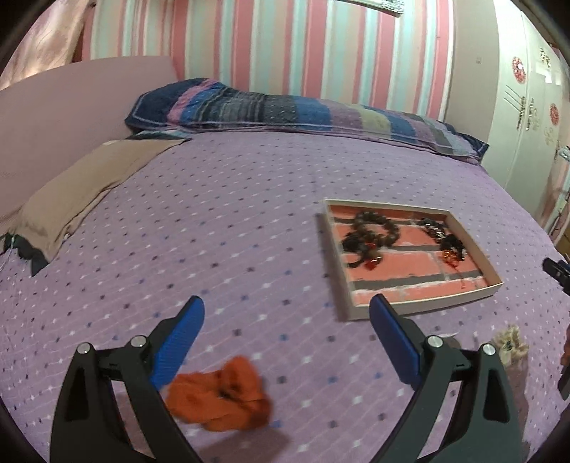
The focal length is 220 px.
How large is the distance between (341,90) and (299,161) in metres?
1.16

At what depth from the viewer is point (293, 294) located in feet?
0.91

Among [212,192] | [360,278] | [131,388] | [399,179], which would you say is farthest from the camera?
[399,179]

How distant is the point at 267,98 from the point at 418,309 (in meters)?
1.26

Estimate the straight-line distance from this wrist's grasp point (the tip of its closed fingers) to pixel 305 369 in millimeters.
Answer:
129

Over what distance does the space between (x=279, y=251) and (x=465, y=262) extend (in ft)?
1.24

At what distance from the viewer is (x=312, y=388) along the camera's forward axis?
18.1 cm

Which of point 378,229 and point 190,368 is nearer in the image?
point 190,368

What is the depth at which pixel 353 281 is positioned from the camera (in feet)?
0.98

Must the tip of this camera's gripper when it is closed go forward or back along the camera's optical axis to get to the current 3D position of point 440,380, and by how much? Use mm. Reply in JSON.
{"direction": "back", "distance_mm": 86}

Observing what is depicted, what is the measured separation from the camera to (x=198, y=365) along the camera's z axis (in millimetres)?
190

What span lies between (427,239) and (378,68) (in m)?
1.55

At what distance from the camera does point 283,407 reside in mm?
164

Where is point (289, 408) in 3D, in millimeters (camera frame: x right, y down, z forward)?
(4, 170, 163)

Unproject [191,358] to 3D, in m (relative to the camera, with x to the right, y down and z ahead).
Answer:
(-0.101, 0.135, 0.195)

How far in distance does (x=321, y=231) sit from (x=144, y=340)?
348 mm

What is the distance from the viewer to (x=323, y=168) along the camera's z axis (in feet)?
2.02

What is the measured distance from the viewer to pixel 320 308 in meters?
0.26

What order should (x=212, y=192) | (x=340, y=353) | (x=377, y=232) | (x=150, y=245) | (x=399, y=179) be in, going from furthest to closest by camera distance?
(x=399, y=179) → (x=212, y=192) → (x=377, y=232) → (x=150, y=245) → (x=340, y=353)

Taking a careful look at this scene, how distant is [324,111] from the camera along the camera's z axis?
943mm

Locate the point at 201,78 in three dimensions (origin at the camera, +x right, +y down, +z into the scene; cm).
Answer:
(-60.2, -111.8, 121.3)

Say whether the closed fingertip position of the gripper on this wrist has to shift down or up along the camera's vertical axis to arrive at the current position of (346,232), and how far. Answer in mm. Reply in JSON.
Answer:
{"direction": "up", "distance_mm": 37}

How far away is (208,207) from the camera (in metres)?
0.43

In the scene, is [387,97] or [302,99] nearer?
[302,99]

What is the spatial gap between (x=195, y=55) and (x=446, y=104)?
2.10 metres

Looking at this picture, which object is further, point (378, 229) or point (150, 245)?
point (378, 229)

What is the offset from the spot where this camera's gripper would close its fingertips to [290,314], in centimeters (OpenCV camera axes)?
(0.7, 6.3, 12.3)
